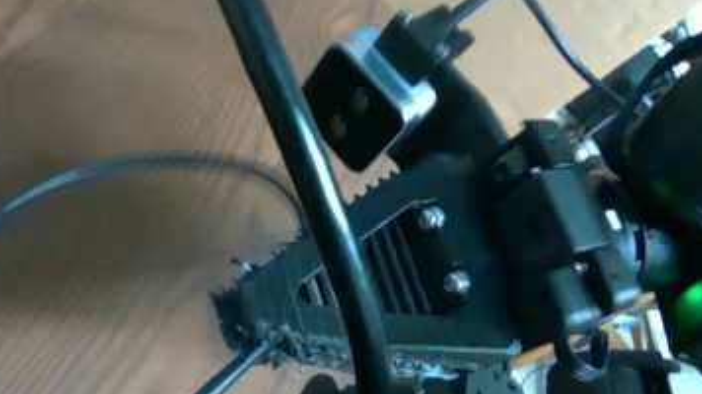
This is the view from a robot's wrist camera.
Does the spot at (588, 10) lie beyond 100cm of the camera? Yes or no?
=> no
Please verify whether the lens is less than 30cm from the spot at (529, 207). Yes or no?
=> yes
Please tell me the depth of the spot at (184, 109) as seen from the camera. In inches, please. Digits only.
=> 18.7
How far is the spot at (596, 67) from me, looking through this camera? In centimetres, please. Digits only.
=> 84.1
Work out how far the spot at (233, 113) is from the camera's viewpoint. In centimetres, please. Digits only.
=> 51.1
